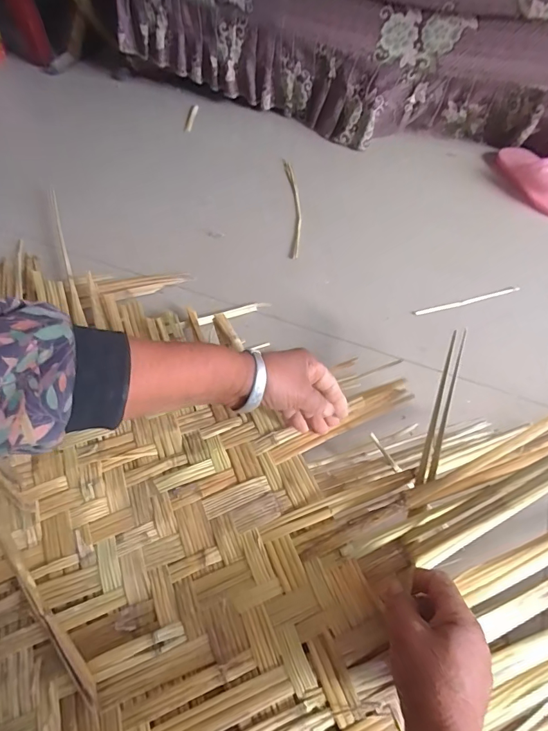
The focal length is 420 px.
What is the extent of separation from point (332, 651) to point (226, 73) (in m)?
1.194

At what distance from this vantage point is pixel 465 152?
90.2 centimetres

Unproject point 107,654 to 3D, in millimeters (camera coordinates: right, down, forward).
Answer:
(-146, 254, 366)

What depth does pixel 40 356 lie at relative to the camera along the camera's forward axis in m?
0.272

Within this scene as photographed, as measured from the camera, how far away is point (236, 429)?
48.7 cm

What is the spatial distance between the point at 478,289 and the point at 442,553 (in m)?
0.435

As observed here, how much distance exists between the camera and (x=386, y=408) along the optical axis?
1.554 ft

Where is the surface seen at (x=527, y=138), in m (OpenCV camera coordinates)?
(0.525, -0.472, 0.863)

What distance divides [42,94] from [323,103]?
0.941m

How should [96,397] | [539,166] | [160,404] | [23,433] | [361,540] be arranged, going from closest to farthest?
[23,433], [96,397], [160,404], [361,540], [539,166]

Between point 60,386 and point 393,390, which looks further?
point 393,390

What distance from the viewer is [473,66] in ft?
2.584

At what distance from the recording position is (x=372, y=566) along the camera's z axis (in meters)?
0.376

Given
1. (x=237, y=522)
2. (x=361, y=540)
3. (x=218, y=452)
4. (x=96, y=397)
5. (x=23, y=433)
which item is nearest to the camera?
(x=23, y=433)

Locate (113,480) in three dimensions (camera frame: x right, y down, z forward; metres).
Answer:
(-0.180, 0.128, 0.465)

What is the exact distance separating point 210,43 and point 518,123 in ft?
2.414

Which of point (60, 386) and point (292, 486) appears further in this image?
point (292, 486)

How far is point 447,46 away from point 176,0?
0.636 m

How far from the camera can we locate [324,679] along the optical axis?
0.343m

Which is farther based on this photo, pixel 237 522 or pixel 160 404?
pixel 237 522

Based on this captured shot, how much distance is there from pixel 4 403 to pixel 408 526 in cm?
33.5

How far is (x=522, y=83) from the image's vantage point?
774 millimetres

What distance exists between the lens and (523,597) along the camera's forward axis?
1.203 feet
